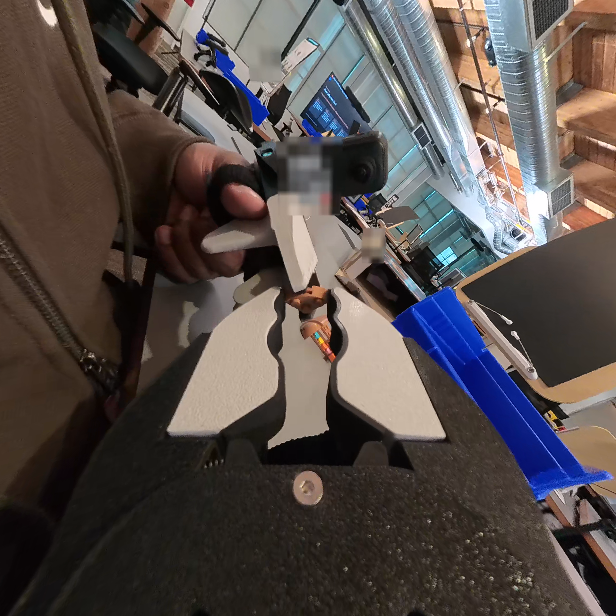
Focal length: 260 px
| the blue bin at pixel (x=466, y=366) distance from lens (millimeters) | 516 |
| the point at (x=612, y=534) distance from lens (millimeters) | 1324 |
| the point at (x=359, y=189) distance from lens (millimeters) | 225 |
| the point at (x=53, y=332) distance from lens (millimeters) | 110 |
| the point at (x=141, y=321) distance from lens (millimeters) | 179 |
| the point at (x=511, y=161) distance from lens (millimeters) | 4818 |
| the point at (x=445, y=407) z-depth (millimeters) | 70 |
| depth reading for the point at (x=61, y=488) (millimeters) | 106 |
